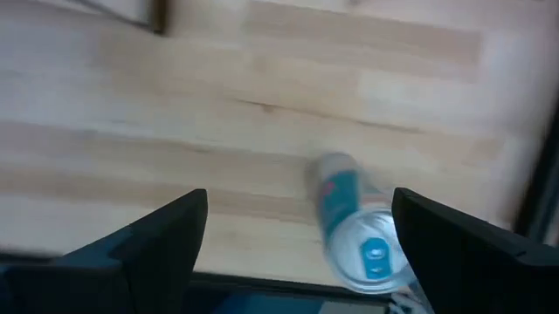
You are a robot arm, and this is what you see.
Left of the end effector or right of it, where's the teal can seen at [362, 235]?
Right.
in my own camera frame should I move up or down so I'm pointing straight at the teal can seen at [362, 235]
Down.
